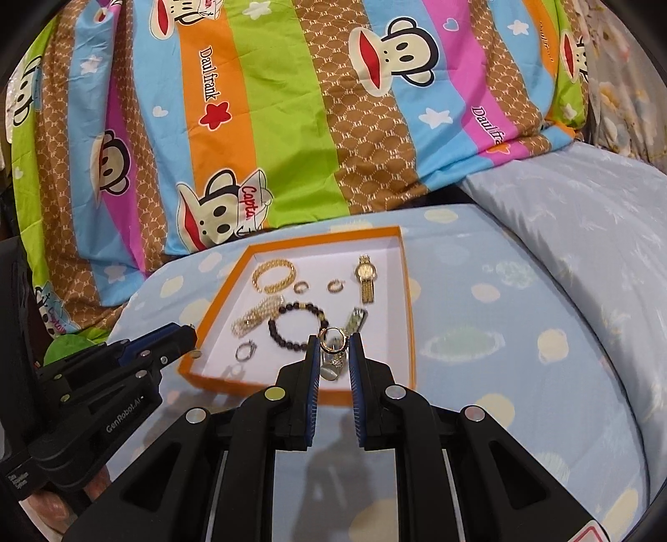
[request] Depth reading at the spot at (358, 471) (centimetres)?
[reply] Around 14 cm.
[request] am i right that the spot at (273, 435) is further from camera than the spot at (224, 339)
(yes/no)
[reply] no
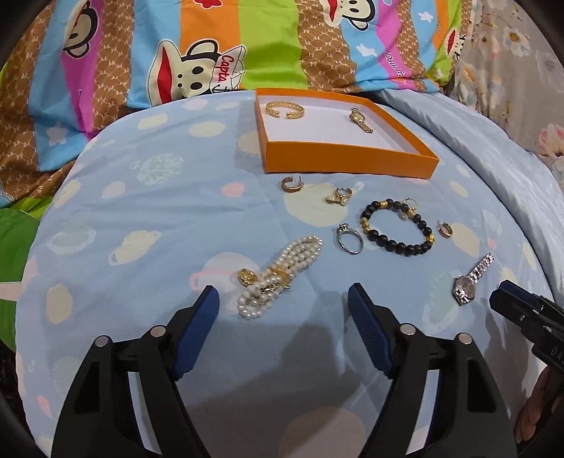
[request] Depth reading at the spot at (118, 153) (centimetres)?
[reply] Around 21 cm.
[request] am i right that the spot at (241, 124) is further from camera than the spot at (230, 236)
(yes/no)
[reply] yes
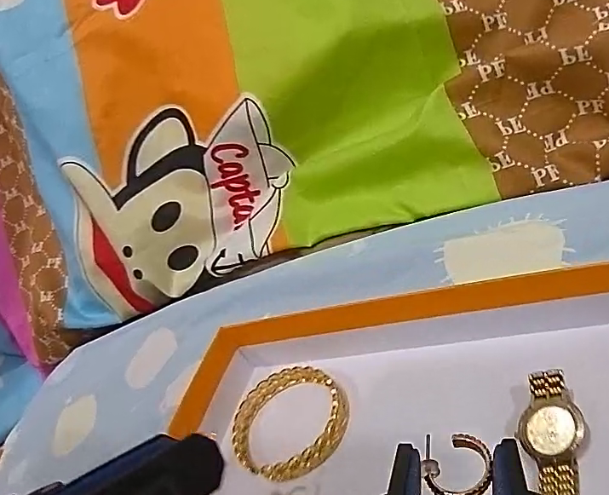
[request] Depth reading at the spot at (441, 195) (centimetres)?
[reply] Around 32 cm.
[request] am i right that the spot at (202, 489) is further from camera than the spot at (205, 25)
(yes/no)
[reply] no
